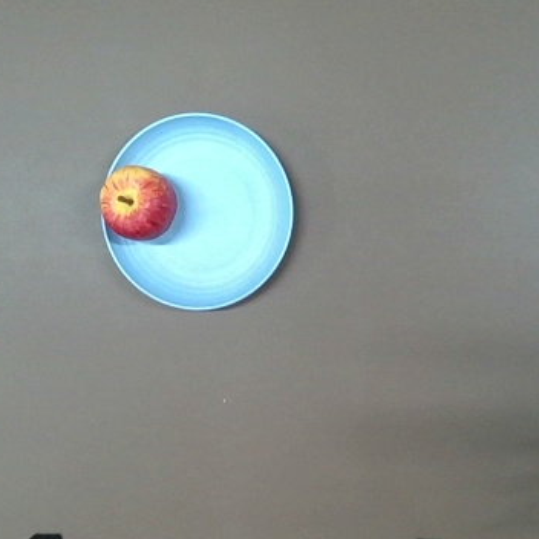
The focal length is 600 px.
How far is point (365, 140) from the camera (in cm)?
61.7
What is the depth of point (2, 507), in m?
0.694
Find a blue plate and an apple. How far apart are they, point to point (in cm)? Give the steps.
Blue plate: pixel (227, 242), depth ≈ 63.1 cm
Apple: pixel (138, 198), depth ≈ 57.5 cm
Offset in the image plane ≈ 8.8 cm
Depth offset = 63.1 - 57.5 = 5.6 cm
Total distance = √(offset in the image plane² + depth offset²) = √(8.8² + 5.6²) = 10.4 cm
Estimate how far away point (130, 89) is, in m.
0.620
